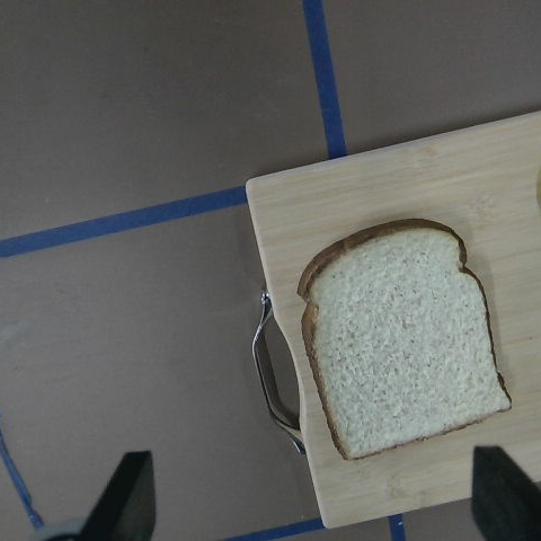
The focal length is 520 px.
* **forward gap from the gripper tips along the gripper's axis to the bread at (397, 333):** 147 mm
* **the bread at (397, 333) vertical offset from gripper line, end-effector frame:** 8 mm up
* **side shift to align with the bread at (397, 333):** 62 mm right
